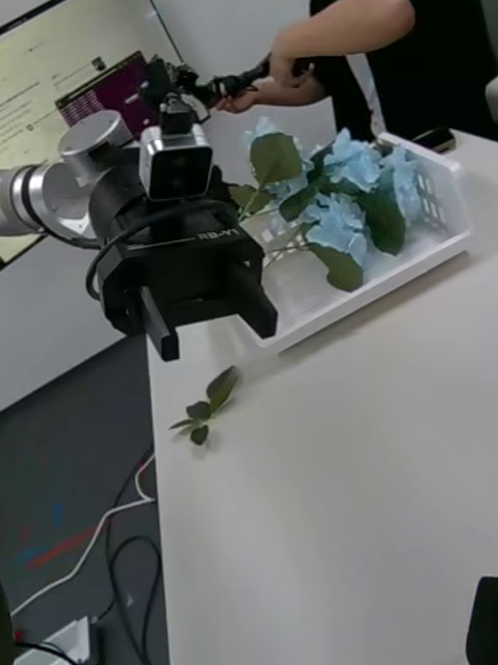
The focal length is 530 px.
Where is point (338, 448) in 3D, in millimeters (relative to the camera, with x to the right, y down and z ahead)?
(100, 129, 590)

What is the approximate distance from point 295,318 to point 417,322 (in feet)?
0.63

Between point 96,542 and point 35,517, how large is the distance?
423 millimetres

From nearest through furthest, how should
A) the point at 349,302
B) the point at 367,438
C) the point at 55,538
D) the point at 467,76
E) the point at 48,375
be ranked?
the point at 367,438 < the point at 349,302 < the point at 467,76 < the point at 55,538 < the point at 48,375

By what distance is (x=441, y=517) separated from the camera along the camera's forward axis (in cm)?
47.4

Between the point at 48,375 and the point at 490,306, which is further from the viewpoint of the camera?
the point at 48,375

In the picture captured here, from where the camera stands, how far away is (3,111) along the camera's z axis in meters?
1.79

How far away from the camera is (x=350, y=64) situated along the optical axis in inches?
52.83

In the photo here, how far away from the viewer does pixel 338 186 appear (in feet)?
2.60

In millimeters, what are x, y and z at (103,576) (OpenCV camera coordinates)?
(-464, 778, 1645)

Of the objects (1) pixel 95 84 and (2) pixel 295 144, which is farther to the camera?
(1) pixel 95 84

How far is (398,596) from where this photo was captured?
441 mm

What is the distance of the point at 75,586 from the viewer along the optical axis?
5.466 feet

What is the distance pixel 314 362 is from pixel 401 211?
263 millimetres

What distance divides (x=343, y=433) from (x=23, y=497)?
6.548ft

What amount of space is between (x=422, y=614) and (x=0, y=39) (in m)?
2.06

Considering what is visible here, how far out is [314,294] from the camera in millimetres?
834

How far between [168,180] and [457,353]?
413mm

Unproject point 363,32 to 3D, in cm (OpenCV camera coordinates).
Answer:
(23.0, -60.3, 105.8)

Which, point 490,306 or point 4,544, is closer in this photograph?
point 490,306

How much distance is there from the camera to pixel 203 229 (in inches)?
14.44

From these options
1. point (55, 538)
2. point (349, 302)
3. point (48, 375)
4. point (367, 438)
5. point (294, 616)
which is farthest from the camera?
point (48, 375)

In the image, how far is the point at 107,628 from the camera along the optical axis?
149.0 centimetres
